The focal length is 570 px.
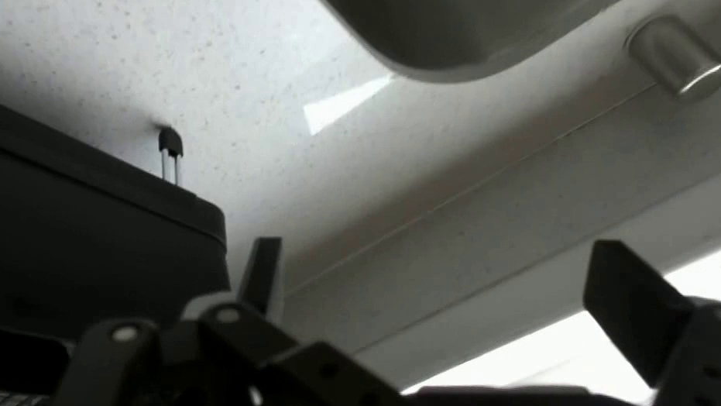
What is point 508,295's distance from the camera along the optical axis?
540 millimetres

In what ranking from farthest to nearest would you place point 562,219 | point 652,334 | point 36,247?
point 562,219
point 36,247
point 652,334

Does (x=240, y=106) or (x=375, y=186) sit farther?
(x=375, y=186)

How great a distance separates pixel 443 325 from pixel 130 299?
13.37 inches

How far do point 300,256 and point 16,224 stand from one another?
37.4 cm

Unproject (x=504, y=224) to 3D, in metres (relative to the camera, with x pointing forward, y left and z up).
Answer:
(0.577, -0.143, -0.021)

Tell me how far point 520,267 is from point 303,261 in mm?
230

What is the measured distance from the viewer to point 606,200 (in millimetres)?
537

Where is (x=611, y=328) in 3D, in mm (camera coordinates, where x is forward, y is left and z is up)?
(150, -64, -32)

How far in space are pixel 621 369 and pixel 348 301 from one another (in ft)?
0.91

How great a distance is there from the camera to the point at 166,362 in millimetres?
107

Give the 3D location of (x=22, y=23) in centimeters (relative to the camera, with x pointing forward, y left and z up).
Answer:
(33.6, 20.8, 11.0)

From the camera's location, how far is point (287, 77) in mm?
424

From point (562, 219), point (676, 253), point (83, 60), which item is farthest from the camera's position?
point (562, 219)

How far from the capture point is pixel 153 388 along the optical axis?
103mm

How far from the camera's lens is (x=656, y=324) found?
5.19 inches

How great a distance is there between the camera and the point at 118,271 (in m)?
0.31

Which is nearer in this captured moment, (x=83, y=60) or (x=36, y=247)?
(x=36, y=247)

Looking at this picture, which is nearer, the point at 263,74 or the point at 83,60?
the point at 83,60

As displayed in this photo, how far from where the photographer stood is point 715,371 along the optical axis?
0.09 m

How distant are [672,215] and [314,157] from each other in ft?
1.00

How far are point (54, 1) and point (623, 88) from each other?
0.49 metres

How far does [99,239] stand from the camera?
1.007 ft
